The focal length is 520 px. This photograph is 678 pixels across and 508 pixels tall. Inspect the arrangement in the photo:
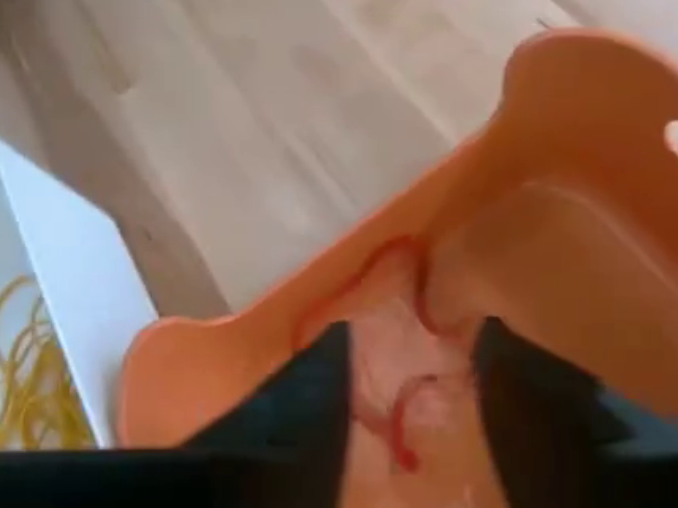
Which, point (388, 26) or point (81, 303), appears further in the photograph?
point (388, 26)

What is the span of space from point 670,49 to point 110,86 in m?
0.318

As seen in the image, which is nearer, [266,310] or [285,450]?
[285,450]

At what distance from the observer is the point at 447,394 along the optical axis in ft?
0.698

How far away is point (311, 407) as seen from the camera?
0.068 m

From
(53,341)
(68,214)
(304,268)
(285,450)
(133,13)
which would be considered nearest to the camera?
(285,450)

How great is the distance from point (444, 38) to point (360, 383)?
0.183 meters

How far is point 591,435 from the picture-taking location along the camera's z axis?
0.059 m

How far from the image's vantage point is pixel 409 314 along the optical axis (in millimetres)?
227

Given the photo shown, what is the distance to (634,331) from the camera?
0.197 m

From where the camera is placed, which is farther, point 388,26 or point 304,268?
point 388,26

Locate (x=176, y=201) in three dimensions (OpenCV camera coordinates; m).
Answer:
(-0.089, -0.029, 0.290)

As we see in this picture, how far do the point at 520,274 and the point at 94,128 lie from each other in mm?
268

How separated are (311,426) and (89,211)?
247 mm

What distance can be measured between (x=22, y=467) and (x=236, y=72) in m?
0.299

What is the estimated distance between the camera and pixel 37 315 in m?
0.287

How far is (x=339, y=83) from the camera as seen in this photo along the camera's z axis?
0.282 metres

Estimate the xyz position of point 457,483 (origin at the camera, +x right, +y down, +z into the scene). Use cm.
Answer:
(4.7, 9.2, 20.2)

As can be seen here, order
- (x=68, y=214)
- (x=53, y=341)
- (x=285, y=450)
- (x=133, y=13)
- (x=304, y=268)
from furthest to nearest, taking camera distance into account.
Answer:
(x=133, y=13) → (x=53, y=341) → (x=68, y=214) → (x=304, y=268) → (x=285, y=450)

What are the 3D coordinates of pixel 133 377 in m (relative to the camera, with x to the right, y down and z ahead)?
(-0.067, 0.040, 0.172)

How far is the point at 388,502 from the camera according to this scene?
20.8cm

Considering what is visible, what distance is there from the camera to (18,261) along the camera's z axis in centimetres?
29.2
